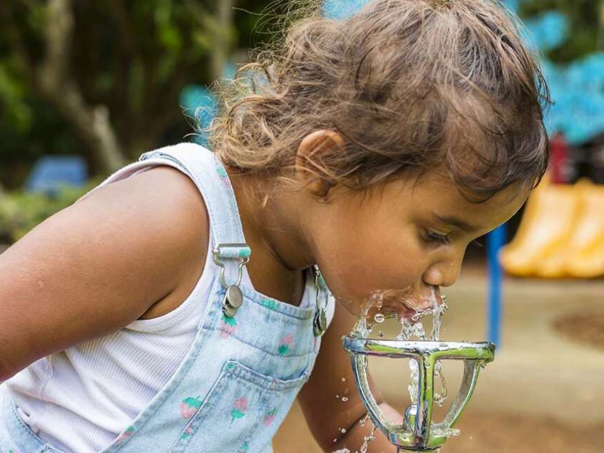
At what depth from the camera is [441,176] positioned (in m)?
1.12

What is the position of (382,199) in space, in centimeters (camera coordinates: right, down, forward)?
(9, -3, 114)

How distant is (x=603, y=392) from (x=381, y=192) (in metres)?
4.08

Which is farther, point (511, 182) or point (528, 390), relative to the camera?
point (528, 390)

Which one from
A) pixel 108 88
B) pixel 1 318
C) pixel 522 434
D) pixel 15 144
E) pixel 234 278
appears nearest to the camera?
pixel 1 318

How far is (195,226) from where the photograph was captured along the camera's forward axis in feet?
3.86

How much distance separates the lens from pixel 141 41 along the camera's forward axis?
7342 millimetres

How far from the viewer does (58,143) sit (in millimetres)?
14337

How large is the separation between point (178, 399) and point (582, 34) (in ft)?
34.7

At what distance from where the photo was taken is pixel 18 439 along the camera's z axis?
1.26 m

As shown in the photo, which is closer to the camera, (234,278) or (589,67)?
(234,278)

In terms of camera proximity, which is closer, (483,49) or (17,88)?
(483,49)

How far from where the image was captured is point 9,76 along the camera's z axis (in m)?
7.98

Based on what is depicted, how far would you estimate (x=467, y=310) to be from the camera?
24.9 ft

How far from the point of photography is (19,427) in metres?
1.27

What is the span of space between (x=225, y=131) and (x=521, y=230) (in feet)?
23.3

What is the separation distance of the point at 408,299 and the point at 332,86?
0.26m

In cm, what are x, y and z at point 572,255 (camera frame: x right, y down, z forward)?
(174, 19, 647)

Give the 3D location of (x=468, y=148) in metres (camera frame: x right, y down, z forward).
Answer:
(0.18, -0.09, 1.11)

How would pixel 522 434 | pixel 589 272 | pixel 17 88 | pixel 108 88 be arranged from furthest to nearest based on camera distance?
pixel 108 88
pixel 17 88
pixel 589 272
pixel 522 434

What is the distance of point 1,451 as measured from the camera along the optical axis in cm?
128

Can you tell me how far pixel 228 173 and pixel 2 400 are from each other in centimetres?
42

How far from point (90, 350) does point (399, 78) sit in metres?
0.48
